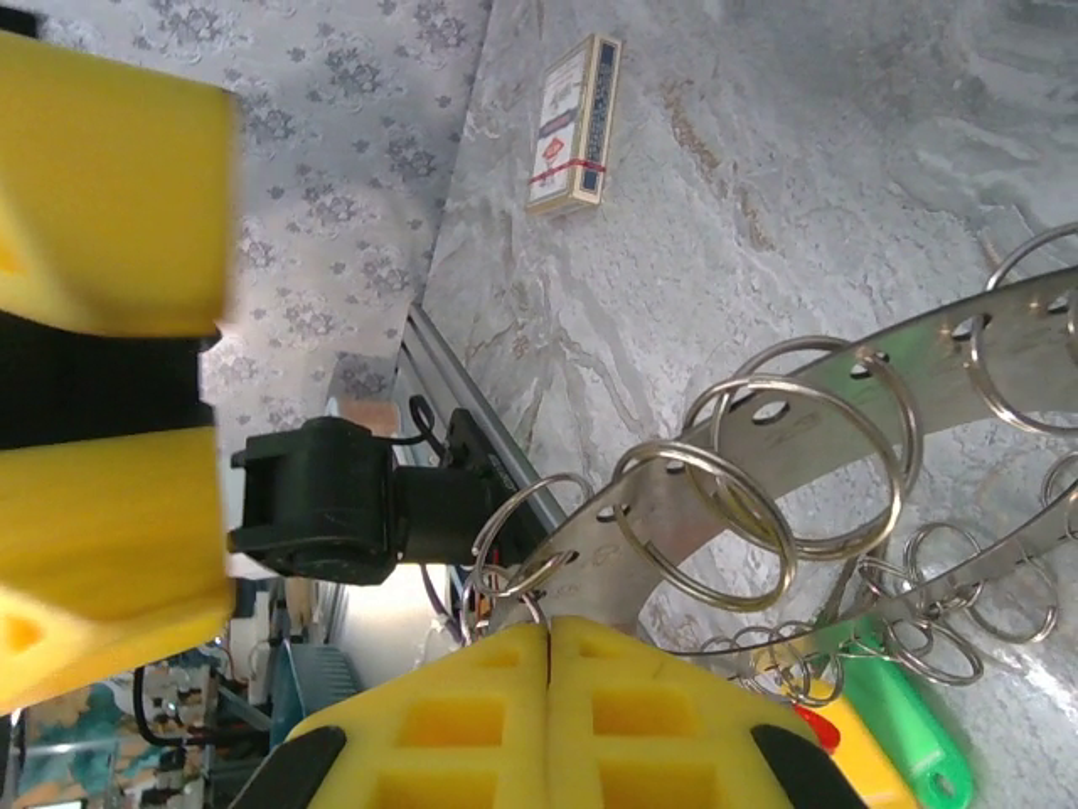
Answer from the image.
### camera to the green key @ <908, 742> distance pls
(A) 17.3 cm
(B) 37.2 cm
A

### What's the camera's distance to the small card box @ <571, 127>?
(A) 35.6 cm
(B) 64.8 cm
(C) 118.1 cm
A

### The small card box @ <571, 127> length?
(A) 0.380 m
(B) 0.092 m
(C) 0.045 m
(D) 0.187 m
B

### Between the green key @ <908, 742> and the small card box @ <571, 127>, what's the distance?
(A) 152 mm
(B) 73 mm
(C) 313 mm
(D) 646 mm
C

